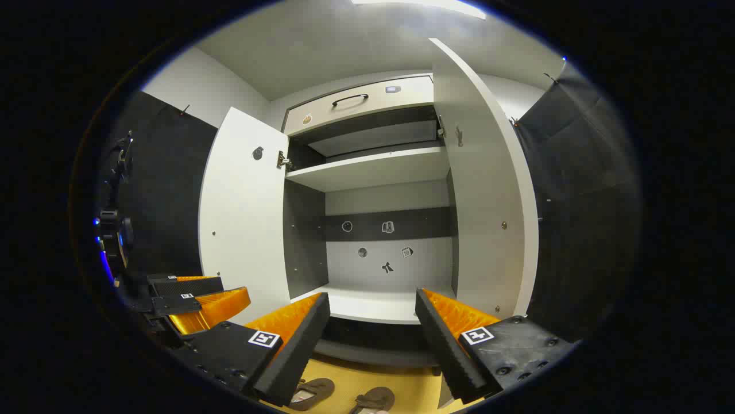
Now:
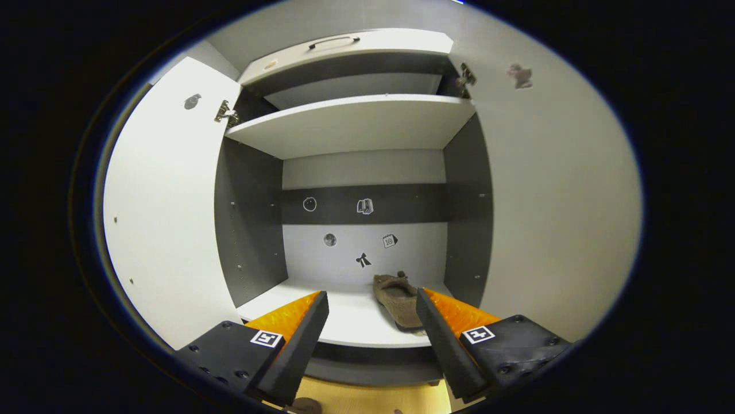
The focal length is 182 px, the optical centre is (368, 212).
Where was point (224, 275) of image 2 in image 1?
[287, 277]
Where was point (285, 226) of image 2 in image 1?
[328, 243]
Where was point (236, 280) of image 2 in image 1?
[294, 282]
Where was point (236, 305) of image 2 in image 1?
[291, 298]
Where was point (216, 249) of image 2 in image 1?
[281, 255]
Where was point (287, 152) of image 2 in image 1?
[329, 187]
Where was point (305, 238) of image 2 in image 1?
[343, 251]
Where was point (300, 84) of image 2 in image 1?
[332, 136]
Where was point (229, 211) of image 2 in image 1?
[291, 231]
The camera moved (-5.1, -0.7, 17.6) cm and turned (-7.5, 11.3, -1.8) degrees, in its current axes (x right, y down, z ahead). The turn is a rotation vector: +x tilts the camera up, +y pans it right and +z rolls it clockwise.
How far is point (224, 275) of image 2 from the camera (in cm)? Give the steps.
Match in image 1: (287, 277)
Lens distortion: too large to triangulate
Depth by eye ~ 27.2 cm
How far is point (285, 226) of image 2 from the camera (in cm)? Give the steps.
Match in image 1: (328, 243)
Lens distortion: small
Corrected for the turn = (328, 243) rotated by (7.5, -11.3, 1.8) degrees = (288, 218)
Shift in y = 218 - 226 = -8 px, too small to triangulate
Depth by eye ~ 52.1 cm
